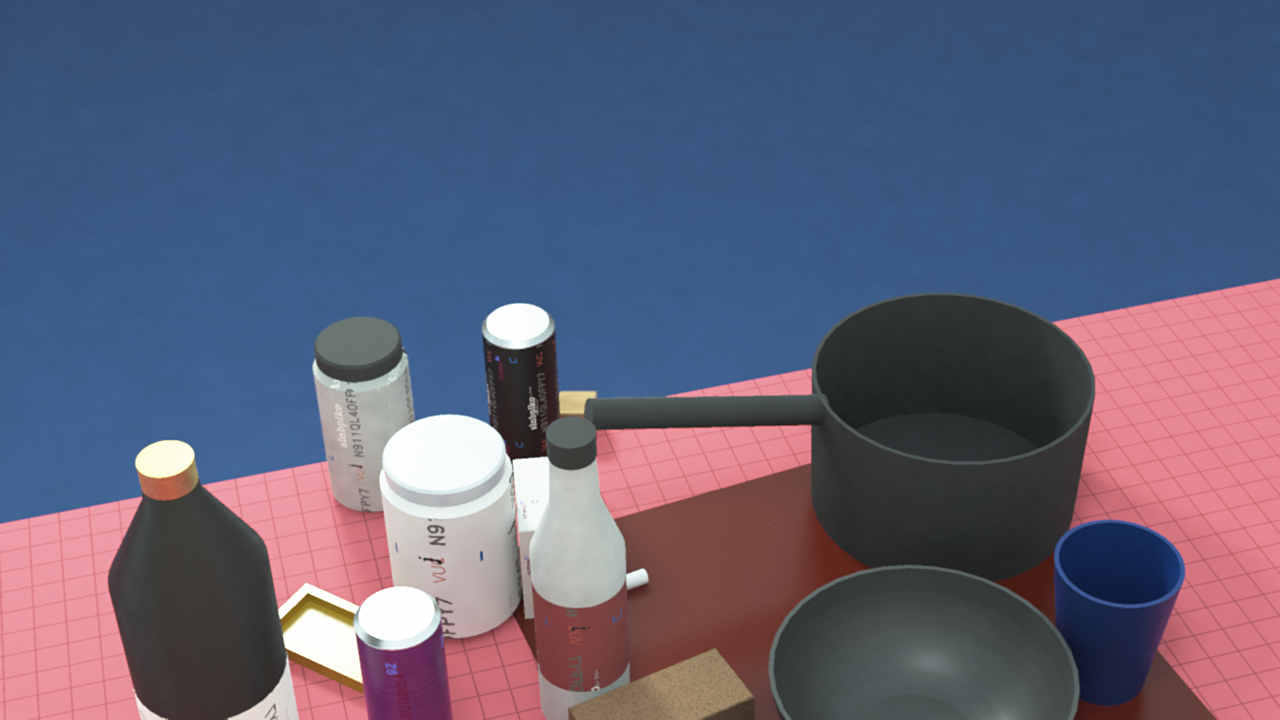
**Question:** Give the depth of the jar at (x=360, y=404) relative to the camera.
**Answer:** 4.6 ft

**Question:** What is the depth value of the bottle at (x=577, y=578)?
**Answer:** 4.0 ft

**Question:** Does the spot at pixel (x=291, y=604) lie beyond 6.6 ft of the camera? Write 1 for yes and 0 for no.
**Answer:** 0

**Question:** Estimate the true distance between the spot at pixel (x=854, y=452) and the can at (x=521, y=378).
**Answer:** 0.8 ft

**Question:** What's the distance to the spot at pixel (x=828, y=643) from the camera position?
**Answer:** 4.3 ft

